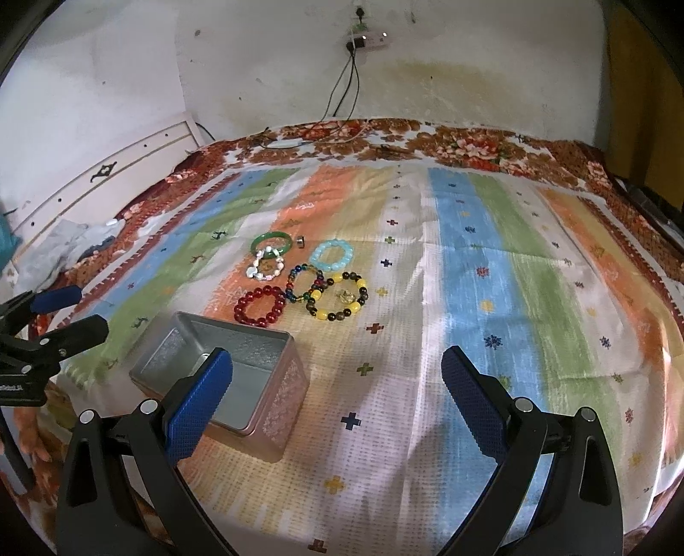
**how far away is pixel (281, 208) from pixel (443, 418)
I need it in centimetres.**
My estimate is 49.8cm.

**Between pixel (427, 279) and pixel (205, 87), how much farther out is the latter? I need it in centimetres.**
Roughly 60.5cm farther from the camera.

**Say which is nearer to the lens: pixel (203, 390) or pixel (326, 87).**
The closer one is pixel (203, 390).

